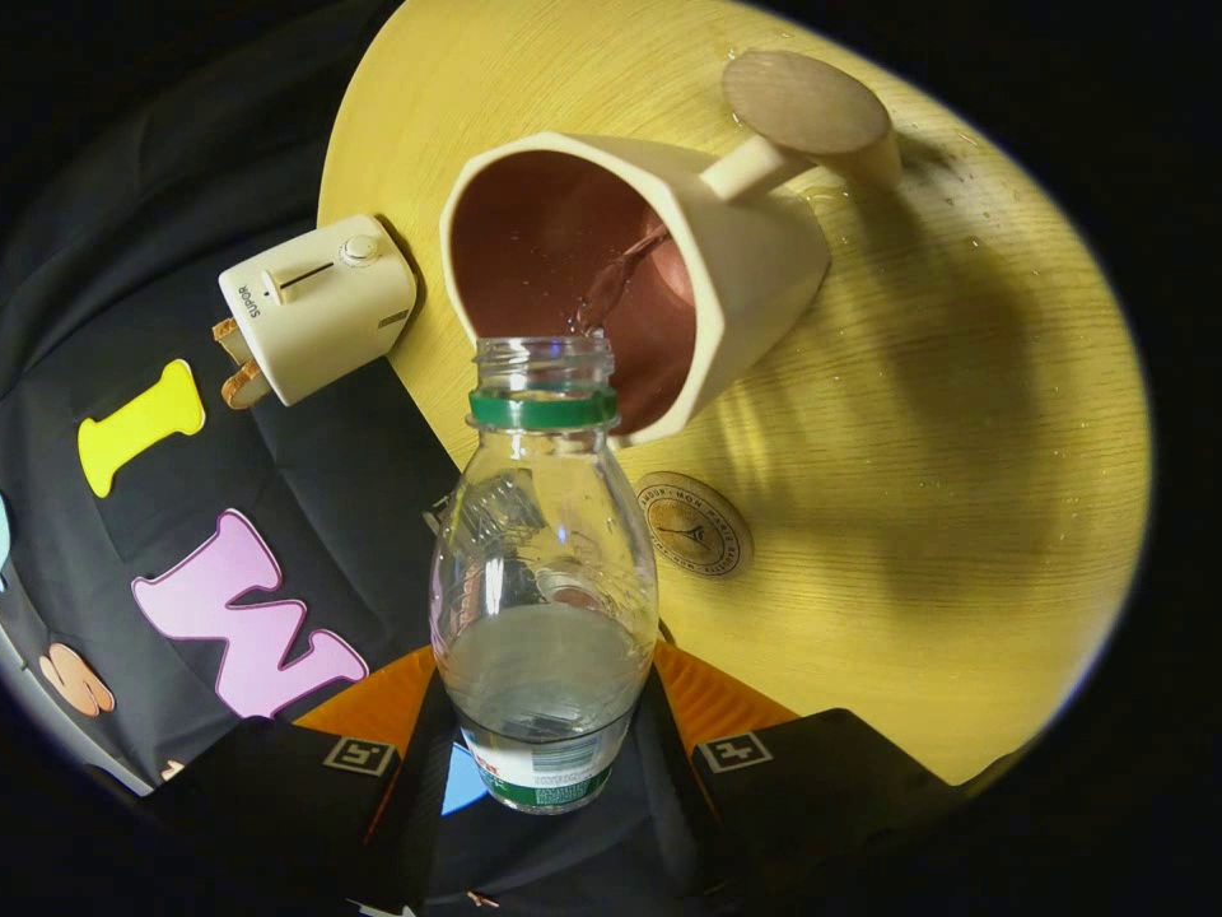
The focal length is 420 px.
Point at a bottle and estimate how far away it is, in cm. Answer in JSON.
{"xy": [544, 596], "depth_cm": 8.7}
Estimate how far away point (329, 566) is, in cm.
55.0
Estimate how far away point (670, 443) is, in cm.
23.9
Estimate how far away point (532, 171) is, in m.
0.073
